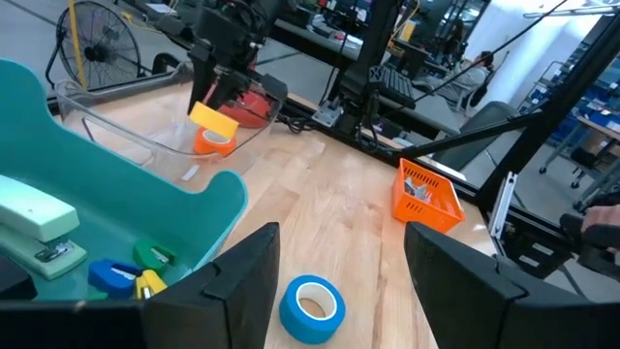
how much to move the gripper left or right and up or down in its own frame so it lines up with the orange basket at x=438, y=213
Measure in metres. Shift 0.191 metres right and 0.171 metres down.
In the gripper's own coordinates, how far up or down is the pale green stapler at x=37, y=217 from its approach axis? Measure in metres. Move the gripper 0.050 metres down.
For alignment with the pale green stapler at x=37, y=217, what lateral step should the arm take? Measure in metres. 0.212 metres left or so.
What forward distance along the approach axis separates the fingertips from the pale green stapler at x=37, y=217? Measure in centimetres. The pale green stapler at x=37, y=217 is 10.6 centimetres ahead.
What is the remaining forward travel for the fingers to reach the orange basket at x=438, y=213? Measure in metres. Looks like 0.358 metres.
